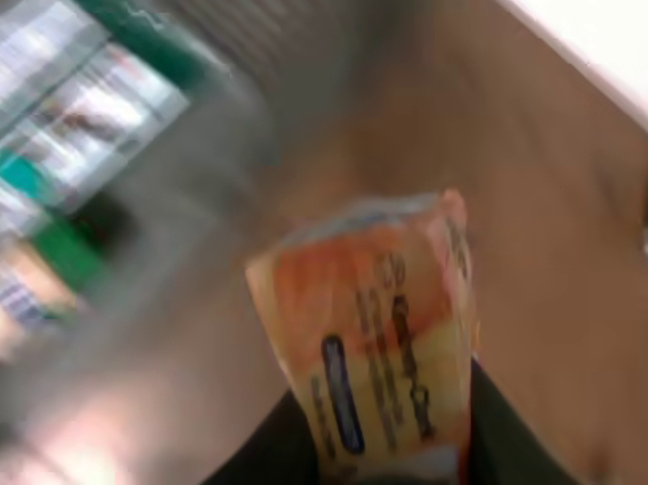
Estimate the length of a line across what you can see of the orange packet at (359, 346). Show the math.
Actual size ≈ 2.5 cm
Endpoints: (277, 355), (470, 335)
Apparent size = √((470 − 277)² + (355 − 335)²) = 194 px
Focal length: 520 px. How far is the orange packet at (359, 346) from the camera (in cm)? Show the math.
Distance from the camera = focal length × actual size ÷ apparent size = 520 × 2.5 ÷ 194 = 6.7 cm
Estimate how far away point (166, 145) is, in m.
0.415
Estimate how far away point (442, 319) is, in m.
0.065
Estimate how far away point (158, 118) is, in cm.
41.6
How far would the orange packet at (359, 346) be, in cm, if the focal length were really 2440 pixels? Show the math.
Distance from the camera = focal length × actual size ÷ apparent size = 2440 × 2.5 ÷ 194 = 31.4 cm
